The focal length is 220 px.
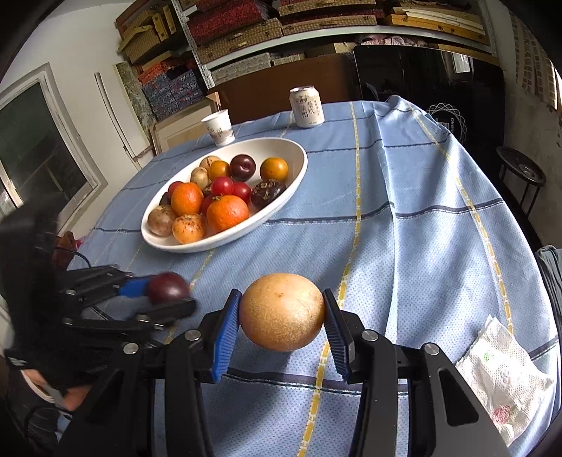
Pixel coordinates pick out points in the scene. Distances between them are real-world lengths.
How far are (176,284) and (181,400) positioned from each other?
0.433 ft

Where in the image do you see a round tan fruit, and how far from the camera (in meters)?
(281,312), 0.099 meters

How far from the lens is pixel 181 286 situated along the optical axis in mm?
165

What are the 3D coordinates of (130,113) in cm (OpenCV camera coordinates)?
(-116.2, -96.4, 113.1)

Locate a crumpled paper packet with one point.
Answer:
[505, 380]

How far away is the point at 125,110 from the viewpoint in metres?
1.083

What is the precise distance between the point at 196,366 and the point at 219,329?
21mm

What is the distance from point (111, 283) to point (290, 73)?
130.1cm

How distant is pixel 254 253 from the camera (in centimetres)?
22.2

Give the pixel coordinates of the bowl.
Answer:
(298, 169)

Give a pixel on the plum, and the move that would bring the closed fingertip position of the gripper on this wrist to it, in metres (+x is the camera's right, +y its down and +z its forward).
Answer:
[167, 287], offset (-0.095, 0.003, 0.027)

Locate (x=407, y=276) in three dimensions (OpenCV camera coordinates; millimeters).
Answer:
(102, 30, 154)

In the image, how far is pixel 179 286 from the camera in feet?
0.533

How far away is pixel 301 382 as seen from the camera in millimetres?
118

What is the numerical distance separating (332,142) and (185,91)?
145.9 centimetres

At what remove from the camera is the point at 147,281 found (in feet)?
0.522

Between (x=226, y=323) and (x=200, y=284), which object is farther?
(x=200, y=284)

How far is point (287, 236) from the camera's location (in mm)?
227

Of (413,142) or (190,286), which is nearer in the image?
(190,286)

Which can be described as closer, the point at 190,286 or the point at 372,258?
the point at 372,258

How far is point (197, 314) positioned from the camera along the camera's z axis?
0.187 m
